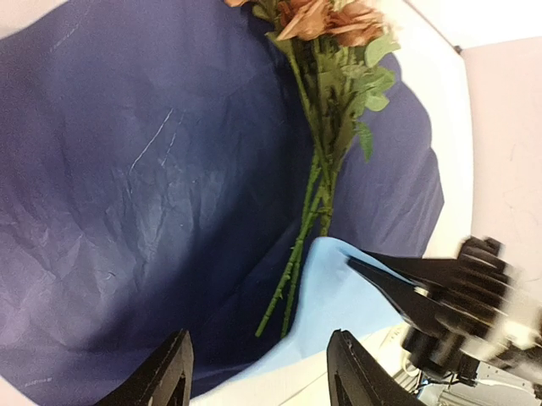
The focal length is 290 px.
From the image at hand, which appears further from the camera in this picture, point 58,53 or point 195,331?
point 195,331

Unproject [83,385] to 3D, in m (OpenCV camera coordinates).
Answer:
(-0.143, 0.149, 0.164)

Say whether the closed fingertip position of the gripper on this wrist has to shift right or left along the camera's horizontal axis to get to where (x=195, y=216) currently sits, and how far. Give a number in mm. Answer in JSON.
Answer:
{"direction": "left", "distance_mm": 53}

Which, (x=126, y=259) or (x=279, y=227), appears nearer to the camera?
(x=126, y=259)

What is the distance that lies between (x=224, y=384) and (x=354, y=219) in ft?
0.745

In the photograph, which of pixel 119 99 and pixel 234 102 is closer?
pixel 119 99

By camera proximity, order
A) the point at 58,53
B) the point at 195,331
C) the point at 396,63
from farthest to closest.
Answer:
the point at 396,63 → the point at 195,331 → the point at 58,53

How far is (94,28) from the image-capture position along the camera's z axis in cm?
16.1

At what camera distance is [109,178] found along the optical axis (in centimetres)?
17.9

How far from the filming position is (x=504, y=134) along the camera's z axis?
55.3cm

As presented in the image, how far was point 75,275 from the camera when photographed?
16.7 centimetres

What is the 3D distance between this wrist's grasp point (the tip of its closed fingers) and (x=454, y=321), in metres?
0.127

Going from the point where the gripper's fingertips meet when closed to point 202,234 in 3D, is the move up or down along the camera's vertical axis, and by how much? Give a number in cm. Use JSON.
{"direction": "up", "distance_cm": 2.3}

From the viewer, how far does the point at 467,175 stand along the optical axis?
57.4 centimetres

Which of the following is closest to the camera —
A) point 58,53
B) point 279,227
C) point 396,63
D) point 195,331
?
point 58,53

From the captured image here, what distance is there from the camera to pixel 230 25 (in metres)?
0.222

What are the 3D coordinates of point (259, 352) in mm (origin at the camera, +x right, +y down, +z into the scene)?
(-4, 152, 256)

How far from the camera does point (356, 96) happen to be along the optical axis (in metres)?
0.246

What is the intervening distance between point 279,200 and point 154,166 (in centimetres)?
11.4

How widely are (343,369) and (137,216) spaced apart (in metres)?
0.166

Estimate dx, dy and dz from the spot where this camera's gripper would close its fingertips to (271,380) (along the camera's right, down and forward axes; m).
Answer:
(0.008, 0.145, 0.175)

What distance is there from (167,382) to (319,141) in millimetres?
220

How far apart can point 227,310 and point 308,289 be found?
74 mm

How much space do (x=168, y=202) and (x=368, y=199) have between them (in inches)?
9.38

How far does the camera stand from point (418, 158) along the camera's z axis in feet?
1.352

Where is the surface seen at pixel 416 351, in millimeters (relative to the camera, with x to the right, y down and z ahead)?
(109, 111, 167)

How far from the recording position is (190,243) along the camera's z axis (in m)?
0.215
